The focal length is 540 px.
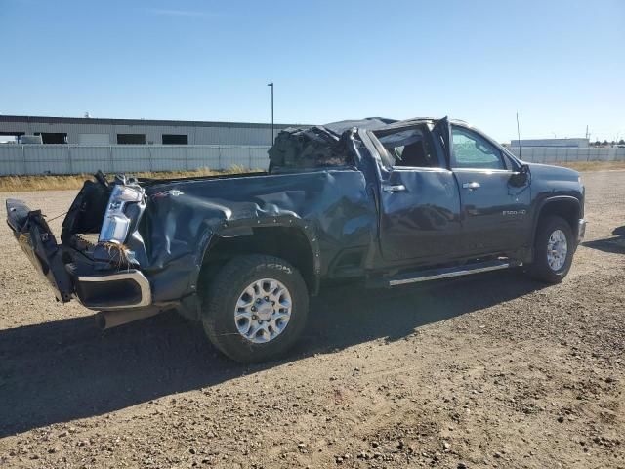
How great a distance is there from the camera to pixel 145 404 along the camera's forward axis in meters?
3.72

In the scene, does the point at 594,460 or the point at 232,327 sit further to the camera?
the point at 232,327

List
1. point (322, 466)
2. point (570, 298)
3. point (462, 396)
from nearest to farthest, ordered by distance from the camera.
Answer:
point (322, 466) → point (462, 396) → point (570, 298)

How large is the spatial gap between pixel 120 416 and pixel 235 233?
153 cm

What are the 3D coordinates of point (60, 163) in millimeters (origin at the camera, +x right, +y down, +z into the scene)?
(-14864, -4169, 31641)

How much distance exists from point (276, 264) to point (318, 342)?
0.98m

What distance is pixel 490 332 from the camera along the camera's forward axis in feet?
16.7

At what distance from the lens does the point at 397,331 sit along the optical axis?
16.8 ft

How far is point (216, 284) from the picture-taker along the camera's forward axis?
416 centimetres

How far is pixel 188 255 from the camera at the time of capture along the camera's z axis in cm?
396

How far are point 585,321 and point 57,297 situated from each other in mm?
4872

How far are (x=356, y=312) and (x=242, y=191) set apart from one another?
2131mm

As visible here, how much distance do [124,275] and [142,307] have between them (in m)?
0.33

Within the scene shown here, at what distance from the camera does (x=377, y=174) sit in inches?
199

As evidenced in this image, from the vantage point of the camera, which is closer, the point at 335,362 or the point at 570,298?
the point at 335,362

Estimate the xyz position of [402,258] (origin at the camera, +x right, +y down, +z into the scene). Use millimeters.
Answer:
(890, 236, 5297)

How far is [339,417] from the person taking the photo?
3.51 m

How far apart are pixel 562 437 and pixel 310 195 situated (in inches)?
101

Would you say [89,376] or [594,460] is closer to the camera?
[594,460]

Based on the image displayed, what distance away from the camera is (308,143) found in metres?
5.89

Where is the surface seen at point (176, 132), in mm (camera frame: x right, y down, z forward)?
(-12454, -9330, 49125)

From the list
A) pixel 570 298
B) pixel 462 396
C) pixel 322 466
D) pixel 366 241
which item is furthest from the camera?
pixel 570 298

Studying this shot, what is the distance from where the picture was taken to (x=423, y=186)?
5.35 m
